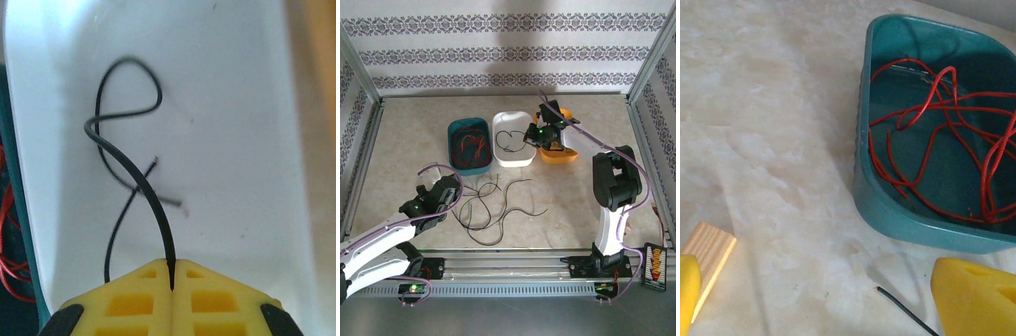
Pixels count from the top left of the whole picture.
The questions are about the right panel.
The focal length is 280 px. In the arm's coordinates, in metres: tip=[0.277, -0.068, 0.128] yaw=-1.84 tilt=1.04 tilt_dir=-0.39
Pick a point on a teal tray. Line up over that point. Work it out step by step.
Teal tray: pixel (874, 203)
Where the gripper would land: (782, 308)
Error right in the image ~ 0.054 m
Error up in the image ~ 0.061 m
Image right, in the arm's axes = (cos(yaw), sin(yaw)) = (cos(-1.84), sin(-1.84)) = (-0.266, -0.964)
Image up, in the arm's axes = (-sin(yaw), cos(yaw)) = (0.964, -0.266)
Move = error right * image right + error up * image up = 0.054 * (-0.266, -0.964) + 0.061 * (0.964, -0.266) = (0.044, -0.068) m
New position = tip + move = (0.277, -0.068) + (0.044, -0.068) = (0.321, -0.136) m
Distance to move = sqrt(0.044**2 + (-0.068)**2) = 0.081 m
Already lined up (within 0.02 m)? 0.081 >= 0.02, so no
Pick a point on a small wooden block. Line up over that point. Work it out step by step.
Small wooden block: pixel (710, 259)
Where the gripper would land: (782, 308)
Error right in the image ~ -0.053 m
Error up in the image ~ 0.028 m
Image right, in the arm's axes = (cos(yaw), sin(yaw)) = (cos(-1.84), sin(-1.84)) = (-0.266, -0.964)
Image up, in the arm's axes = (-sin(yaw), cos(yaw)) = (0.964, -0.266)
Move = error right * image right + error up * image up = -0.053 * (-0.266, -0.964) + 0.028 * (0.964, -0.266) = (0.041, 0.044) m
New position = tip + move = (0.277, -0.068) + (0.041, 0.044) = (0.318, -0.024) m
Distance to move = sqrt(0.041**2 + 0.044**2) = 0.060 m
Already lined up (within 0.02 m)? 0.060 >= 0.02, so no
